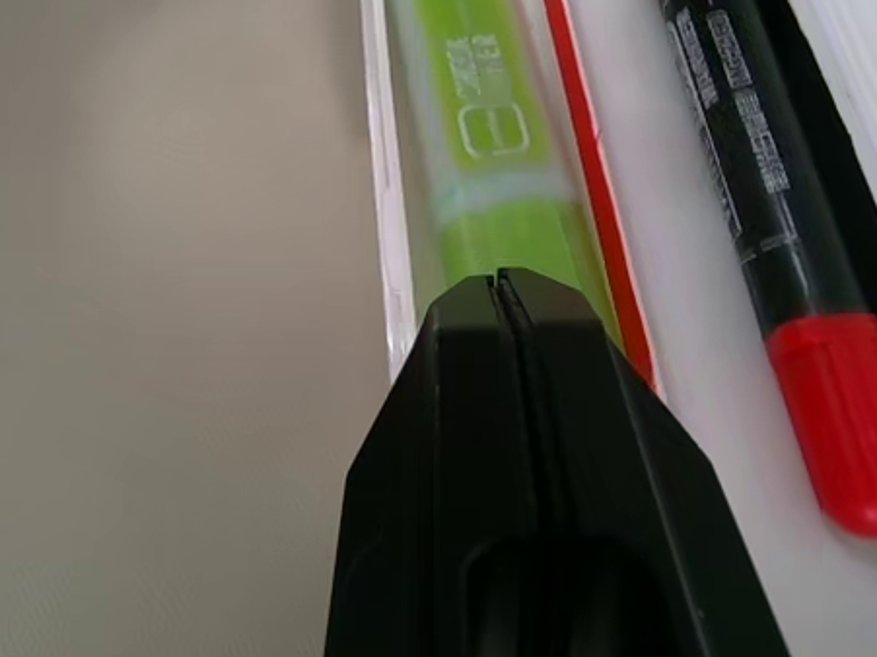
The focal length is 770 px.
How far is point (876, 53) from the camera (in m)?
0.149
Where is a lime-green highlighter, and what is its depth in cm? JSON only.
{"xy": [508, 210], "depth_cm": 13.2}
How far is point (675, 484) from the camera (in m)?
0.062
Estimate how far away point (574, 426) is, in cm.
6.4
